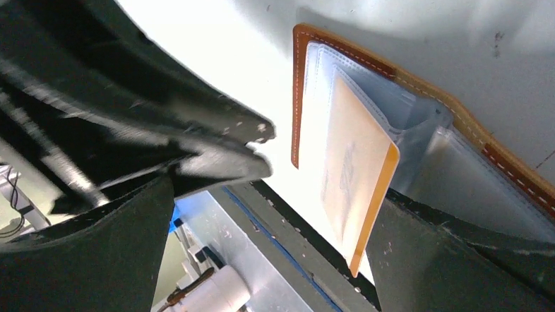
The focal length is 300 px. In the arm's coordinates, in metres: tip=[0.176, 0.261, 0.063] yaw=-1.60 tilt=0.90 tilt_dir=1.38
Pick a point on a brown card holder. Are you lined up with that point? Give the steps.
Brown card holder: at (541, 191)
Where the gripper would land if lowered straight down: (314, 147)
Offset right in the picture: about 0.086 m
Offset up in the picture: about 0.035 m (measured parallel to the ground, though from here the point appears below the landing spot)
Picture right, in the arm's axes = (cos(yaw), sin(yaw)) = (cos(-1.60), sin(-1.60)) = (-0.029, -1.000)
Picture up, in the arm's axes = (-sin(yaw), cos(yaw)) = (1.000, -0.029)
Move = offset right * picture right + offset up * picture up = 0.086 * (-0.029, -1.000) + 0.035 * (1.000, -0.029) = (0.033, -0.087) m
Goal = tip + move = (0.176, 0.261) + (0.033, -0.087) = (0.209, 0.174) m
Length of the move = sqrt(0.033^2 + (-0.087)^2) = 0.093 m
Lined up (within 0.02 m)? 0.093 >= 0.02, so no
